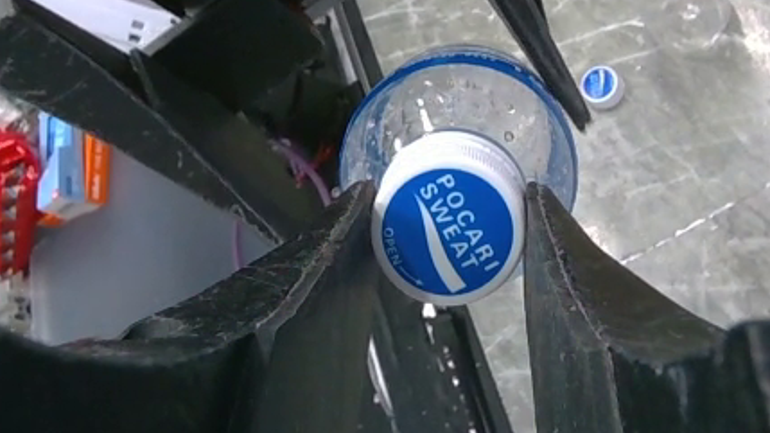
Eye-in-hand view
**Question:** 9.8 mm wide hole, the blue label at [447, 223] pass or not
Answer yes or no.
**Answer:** no

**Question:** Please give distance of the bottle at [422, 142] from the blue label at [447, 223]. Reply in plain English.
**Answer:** That's roughly 17 mm.

